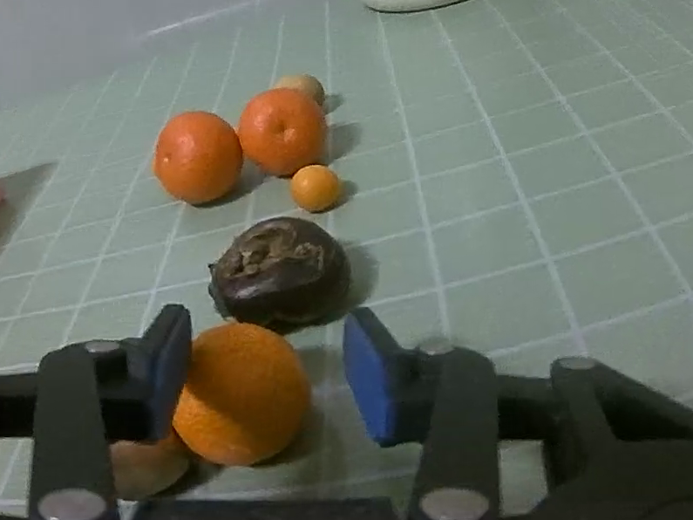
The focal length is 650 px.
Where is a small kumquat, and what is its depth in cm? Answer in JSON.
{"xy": [314, 187], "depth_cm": 26.6}
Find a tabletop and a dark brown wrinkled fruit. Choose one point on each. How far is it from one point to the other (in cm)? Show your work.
Tabletop: at (673, 185), depth ≈ 20.2 cm
Dark brown wrinkled fruit: at (281, 272), depth ≈ 20.6 cm
Gap in the image plane ≈ 14.5 cm
Depth gap = 20.6 - 20.2 = 0.4 cm
Straight-line distance = √(gap in the image plane² + depth gap²) = √(14.5² + 0.4²) = 14.5 cm
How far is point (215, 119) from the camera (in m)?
0.304
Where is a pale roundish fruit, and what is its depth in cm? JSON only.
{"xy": [146, 463], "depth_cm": 15.9}
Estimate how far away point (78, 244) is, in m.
0.326
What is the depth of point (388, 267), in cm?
22.7
